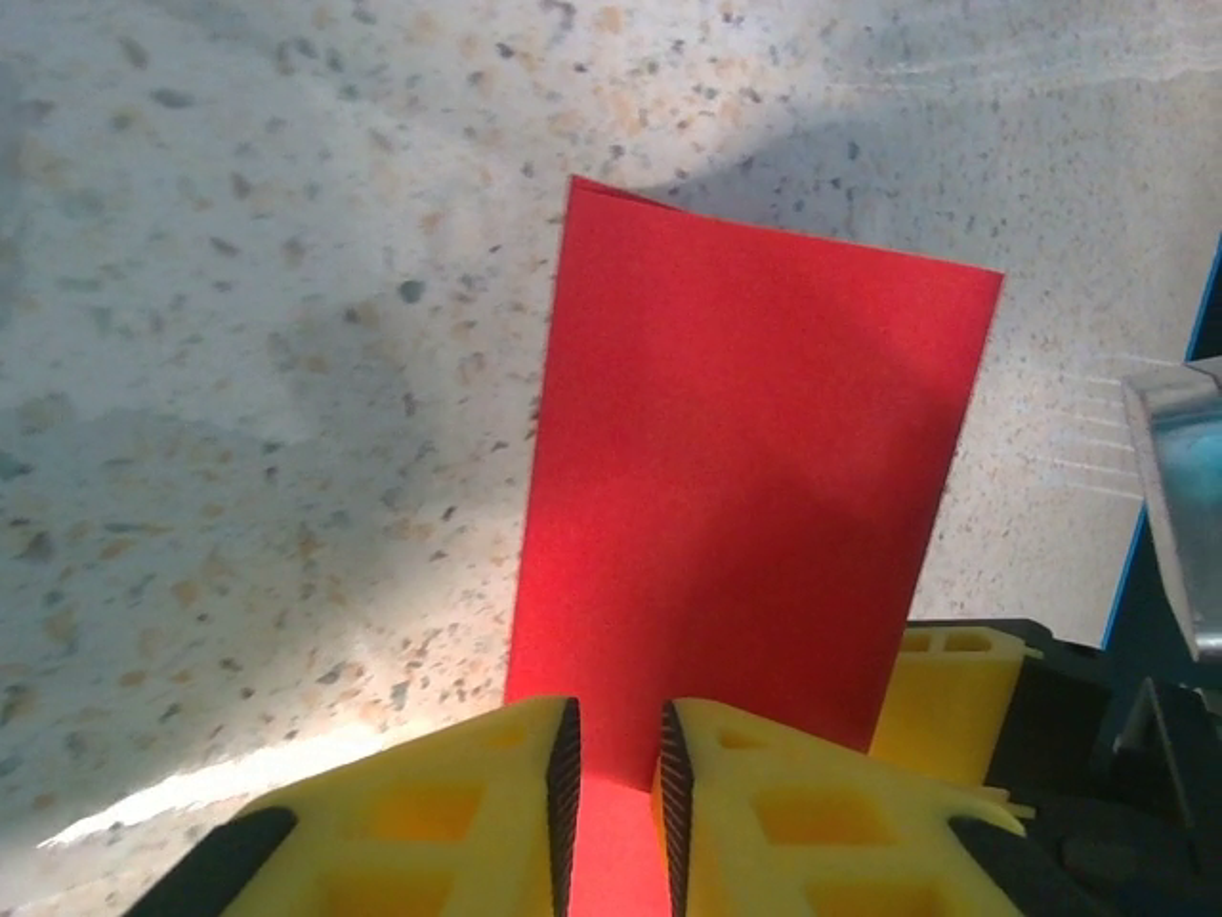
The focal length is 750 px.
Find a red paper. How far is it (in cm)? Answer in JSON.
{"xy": [690, 520], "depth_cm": 11.8}
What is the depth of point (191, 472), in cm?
8.1
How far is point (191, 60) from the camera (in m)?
0.07
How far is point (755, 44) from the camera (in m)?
0.13
